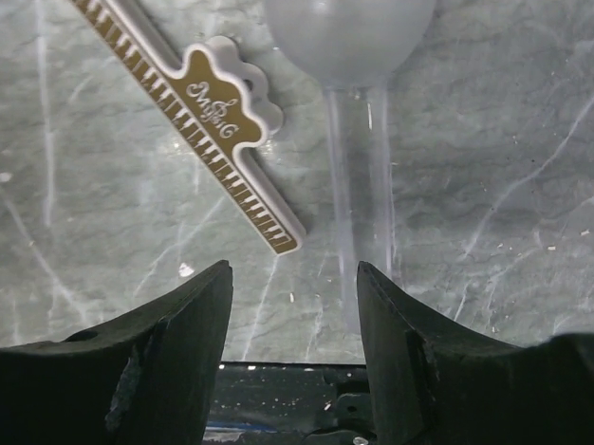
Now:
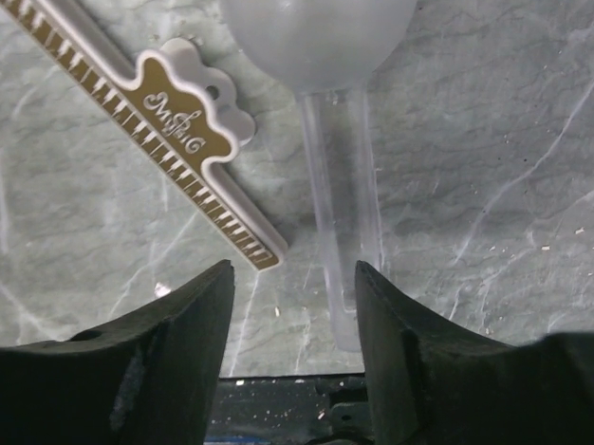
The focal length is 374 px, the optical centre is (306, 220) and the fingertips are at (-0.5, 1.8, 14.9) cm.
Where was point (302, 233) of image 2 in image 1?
[320, 221]
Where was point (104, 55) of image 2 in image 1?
[156, 48]
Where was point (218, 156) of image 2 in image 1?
[249, 141]
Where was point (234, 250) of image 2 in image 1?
[257, 233]
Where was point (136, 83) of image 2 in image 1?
[181, 72]
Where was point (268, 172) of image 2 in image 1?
[292, 161]
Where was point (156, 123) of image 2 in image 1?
[195, 110]
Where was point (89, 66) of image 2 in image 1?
[142, 57]
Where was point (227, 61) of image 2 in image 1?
[262, 58]
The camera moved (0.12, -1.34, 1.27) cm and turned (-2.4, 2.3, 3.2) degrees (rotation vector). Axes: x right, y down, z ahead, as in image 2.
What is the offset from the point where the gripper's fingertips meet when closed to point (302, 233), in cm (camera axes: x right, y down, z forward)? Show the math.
Match in image 1: (320, 221)
Lens distortion: small
Without the rotation = (320, 221) rotated by (2.4, -2.3, -3.2) degrees = (305, 205)
Shift in y = 205 − 233 = -28 px
Pixels from centre = 205 − 220 = -15 px
Depth = (focal length × move down − pixels from centre × move ahead) ÷ shift = (374 × (-1.34) − (-15) × 1.27) ÷ (-28) = (-501.16 − (-19.05)) ÷ (-28) = -482.11 ÷ (-28) = 17.2 cm
Right of the camera = (x − centre x) × depth ÷ focal length = (302 − 306) × 17.2 ÷ 374 = -0.2 cm
Down from the camera = (y − centre y) × depth ÷ focal length = (233 − 220) × 17.2 ÷ 374 = 0.6 cm
Offset = (right, down, depth) − fingertips = (-0.2, 0.6, 17.2) − (-0.5, 1.8, 14.9) = (0.3, -1.2, 2.3) cm
Between the fingers? no
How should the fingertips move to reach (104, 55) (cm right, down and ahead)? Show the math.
Match in image 1: (156, 48)
Lens distortion: small
Without the rotation = (156, 48) rotated by (2.4, -2.3, -3.2) degrees = (125, 35)
Shift in x = 125 − 104 = 21 px
Pixels from centre = 125 − 306 = -181 px
Depth = (focal length × move right − pixels from centre × move ahead) ÷ shift = (374 × 0.12 − (-181) × 1.27) ÷ 21 = (44.88 − (-229.87)) ÷ 21 = 274.75 ÷ 21 = 13.1 cm
Right of the camera ≈ -7.2 cm
Down from the camera ≈ -5.9 cm
Offset = (right, down, depth) − fingertips = (-7.2, -5.9, 13.1) − (-0.5, 1.8, 14.9) = (-6.7, -7.7, -1.8) cm
Between the fingers? no
